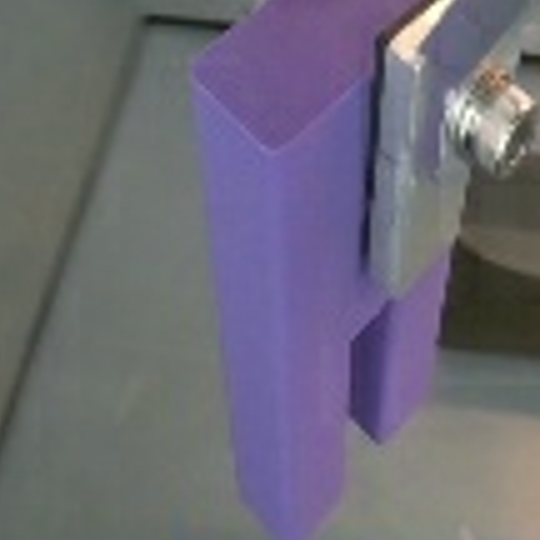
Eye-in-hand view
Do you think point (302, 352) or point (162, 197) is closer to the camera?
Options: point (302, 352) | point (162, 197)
point (302, 352)

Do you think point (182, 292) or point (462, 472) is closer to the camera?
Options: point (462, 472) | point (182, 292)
point (462, 472)

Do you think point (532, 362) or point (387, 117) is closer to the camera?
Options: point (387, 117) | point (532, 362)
point (387, 117)

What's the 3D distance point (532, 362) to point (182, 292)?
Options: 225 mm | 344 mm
225 mm

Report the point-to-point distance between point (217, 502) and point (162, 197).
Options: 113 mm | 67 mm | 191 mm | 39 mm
191 mm

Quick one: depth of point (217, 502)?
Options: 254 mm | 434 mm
434 mm

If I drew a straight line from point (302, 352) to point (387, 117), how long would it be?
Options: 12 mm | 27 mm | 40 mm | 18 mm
40 mm

